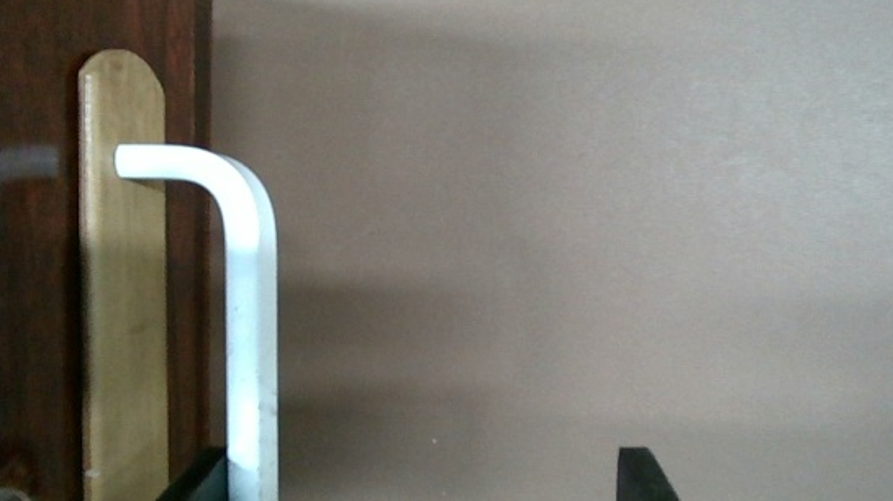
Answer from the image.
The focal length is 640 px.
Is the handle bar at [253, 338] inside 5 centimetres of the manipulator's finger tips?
no
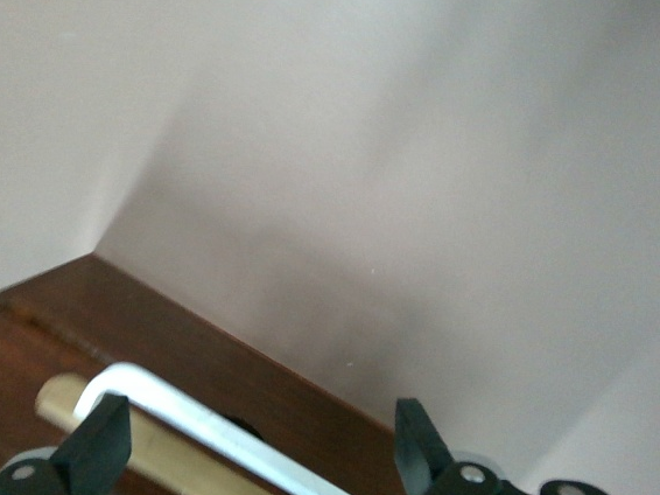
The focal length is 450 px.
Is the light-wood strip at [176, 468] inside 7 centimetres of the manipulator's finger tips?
no
